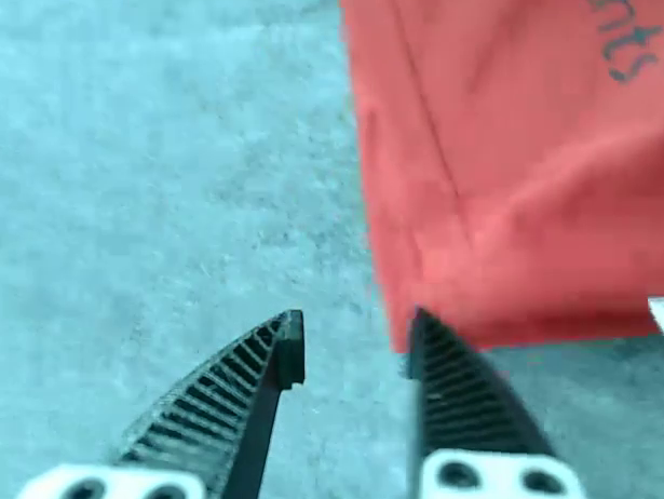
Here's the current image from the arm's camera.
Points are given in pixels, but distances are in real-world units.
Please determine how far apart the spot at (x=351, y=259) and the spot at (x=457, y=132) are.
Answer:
6.3 centimeters
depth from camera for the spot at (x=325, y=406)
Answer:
19.8 centimeters
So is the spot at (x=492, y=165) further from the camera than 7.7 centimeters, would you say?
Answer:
yes
